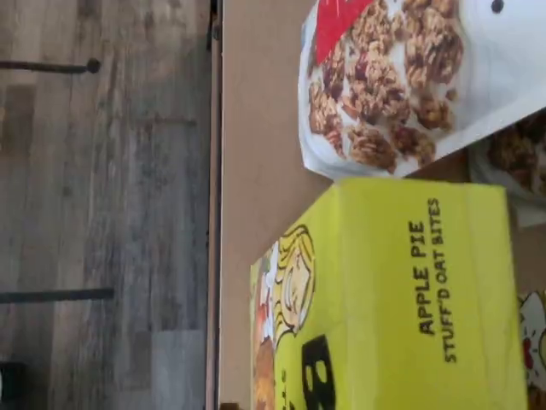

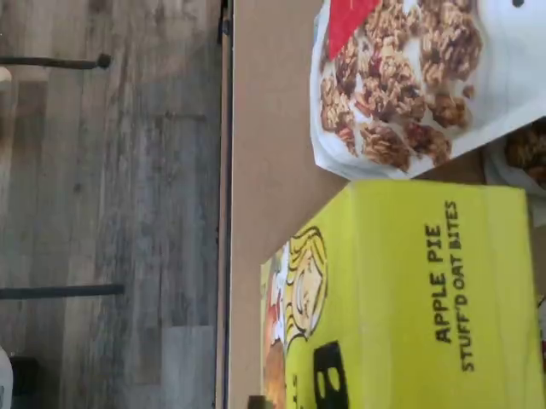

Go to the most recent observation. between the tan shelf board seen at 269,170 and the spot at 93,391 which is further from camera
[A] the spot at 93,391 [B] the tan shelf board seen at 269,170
A
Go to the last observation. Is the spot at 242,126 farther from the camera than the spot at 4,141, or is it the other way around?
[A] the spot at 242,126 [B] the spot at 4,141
B
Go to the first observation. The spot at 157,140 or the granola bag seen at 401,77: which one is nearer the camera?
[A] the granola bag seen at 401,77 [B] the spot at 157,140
A
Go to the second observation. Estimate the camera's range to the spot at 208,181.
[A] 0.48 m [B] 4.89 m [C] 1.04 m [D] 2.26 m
C
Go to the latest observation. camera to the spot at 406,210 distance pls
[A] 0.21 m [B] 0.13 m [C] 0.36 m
B
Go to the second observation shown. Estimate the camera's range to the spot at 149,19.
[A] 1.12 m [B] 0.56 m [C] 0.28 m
A
